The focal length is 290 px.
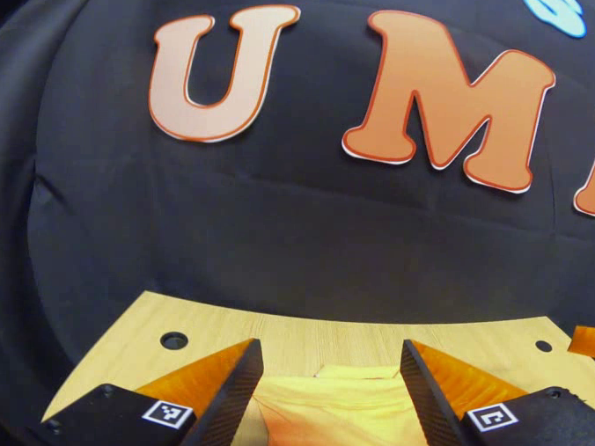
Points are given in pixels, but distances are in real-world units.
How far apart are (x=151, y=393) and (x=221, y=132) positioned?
0.482 m

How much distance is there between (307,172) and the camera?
1.578ft

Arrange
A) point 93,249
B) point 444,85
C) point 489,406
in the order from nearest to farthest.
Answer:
point 489,406, point 444,85, point 93,249

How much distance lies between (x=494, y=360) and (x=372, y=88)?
67.6cm

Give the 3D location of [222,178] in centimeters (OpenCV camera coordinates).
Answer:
(-14.3, -9.5, 51.0)

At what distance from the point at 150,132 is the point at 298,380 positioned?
602 mm

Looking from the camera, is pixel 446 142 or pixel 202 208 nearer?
pixel 446 142

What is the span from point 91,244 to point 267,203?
0.439m

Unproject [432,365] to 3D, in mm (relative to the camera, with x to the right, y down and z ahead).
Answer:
(61, 76, 105)

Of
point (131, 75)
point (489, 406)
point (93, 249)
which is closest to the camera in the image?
point (489, 406)

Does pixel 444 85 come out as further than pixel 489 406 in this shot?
Yes

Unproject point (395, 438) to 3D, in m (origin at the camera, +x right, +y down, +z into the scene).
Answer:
(0.121, 0.338, 0.259)

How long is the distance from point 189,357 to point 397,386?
36.8 cm

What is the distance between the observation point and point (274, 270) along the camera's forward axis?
0.569 metres

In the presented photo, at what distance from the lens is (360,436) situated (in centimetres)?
26.9

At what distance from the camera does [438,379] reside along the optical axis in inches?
3.59

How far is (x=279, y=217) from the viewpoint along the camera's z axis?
52.2 centimetres

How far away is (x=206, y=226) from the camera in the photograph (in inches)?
21.83

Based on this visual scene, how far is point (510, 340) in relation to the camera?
0.495 m

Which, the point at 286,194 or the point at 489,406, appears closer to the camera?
the point at 489,406

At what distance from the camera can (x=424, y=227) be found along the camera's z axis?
487 millimetres

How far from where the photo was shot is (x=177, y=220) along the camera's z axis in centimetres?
56.1

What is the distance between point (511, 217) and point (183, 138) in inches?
26.75
